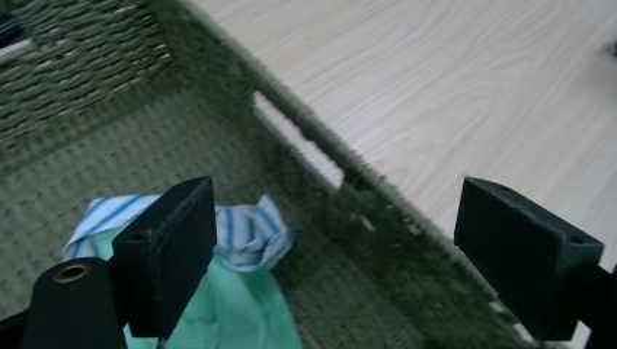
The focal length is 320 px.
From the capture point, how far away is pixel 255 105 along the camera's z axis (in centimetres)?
20.4

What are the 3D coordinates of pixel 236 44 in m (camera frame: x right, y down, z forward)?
(-0.038, -0.070, 0.170)

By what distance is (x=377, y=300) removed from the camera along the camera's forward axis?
0.727ft

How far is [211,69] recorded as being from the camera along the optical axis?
0.22m

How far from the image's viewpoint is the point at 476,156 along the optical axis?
0.951 ft

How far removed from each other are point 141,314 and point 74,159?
254 mm

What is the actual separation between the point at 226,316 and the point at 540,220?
15.6 cm

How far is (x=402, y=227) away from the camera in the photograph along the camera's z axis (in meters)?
0.14

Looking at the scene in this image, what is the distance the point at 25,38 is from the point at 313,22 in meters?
0.27

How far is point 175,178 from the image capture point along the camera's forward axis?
25.7 centimetres

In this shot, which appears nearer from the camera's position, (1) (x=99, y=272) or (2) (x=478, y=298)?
(1) (x=99, y=272)

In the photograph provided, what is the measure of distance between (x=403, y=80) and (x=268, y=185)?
18.6 centimetres

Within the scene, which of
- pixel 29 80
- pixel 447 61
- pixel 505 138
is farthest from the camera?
pixel 447 61

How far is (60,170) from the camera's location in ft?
0.83

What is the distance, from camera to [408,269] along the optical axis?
166 mm

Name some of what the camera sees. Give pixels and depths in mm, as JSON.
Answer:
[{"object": "blue-striped white cloth", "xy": [251, 234], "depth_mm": 192}]

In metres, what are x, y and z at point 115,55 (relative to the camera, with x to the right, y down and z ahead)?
(-0.164, -0.101, 0.267)

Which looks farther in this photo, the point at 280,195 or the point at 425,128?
the point at 425,128
